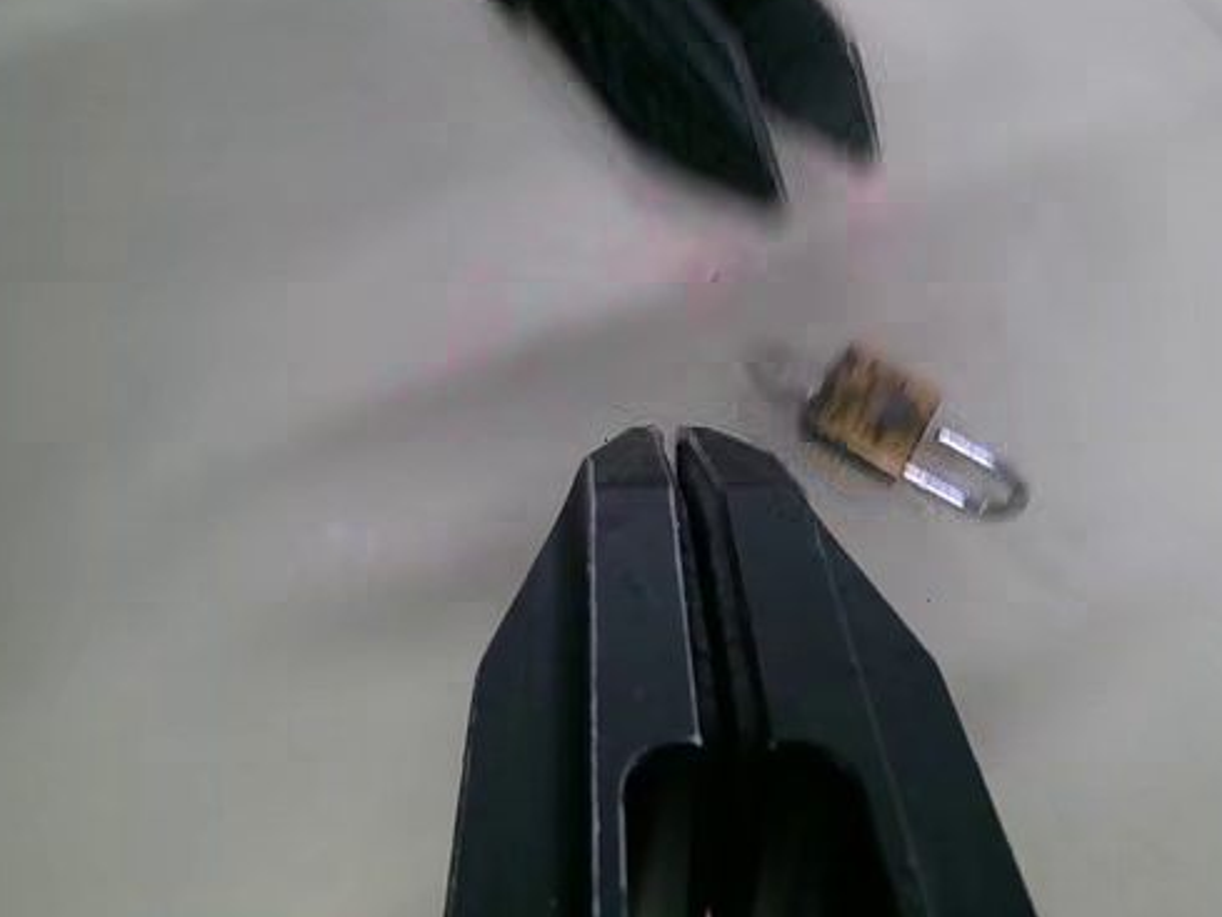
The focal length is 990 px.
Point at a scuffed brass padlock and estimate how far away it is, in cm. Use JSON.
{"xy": [865, 413], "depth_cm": 21.3}
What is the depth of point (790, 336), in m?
0.22
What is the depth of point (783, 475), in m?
0.08
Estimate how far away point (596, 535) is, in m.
0.07
